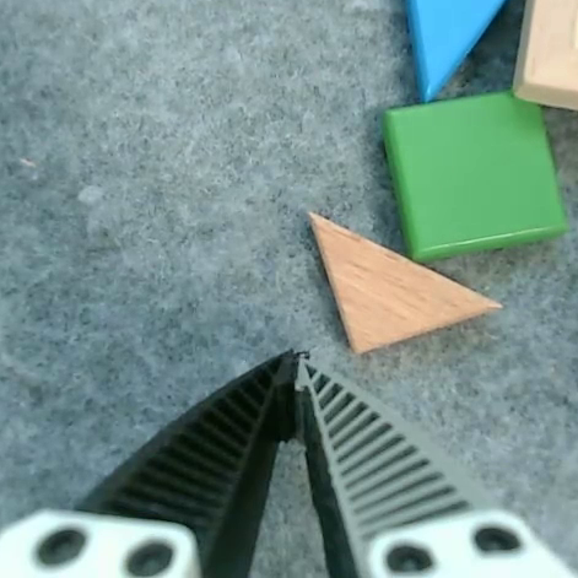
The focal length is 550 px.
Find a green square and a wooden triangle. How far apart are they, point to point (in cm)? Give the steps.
Green square: pixel (474, 173), depth: about 12.6 cm
Wooden triangle: pixel (394, 287), depth: about 12.6 cm
Difference in the image plane: about 3.2 cm
Depth difference = 12.6 - 12.6 = 0.0 cm
Straight-line distance = sqrt(difference in the image plane^2 + depth difference^2) = sqrt(3.2^2 + 0.0^2) = 3.2 cm
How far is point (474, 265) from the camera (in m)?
0.134
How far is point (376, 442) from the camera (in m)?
0.094
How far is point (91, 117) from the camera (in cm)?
14.1
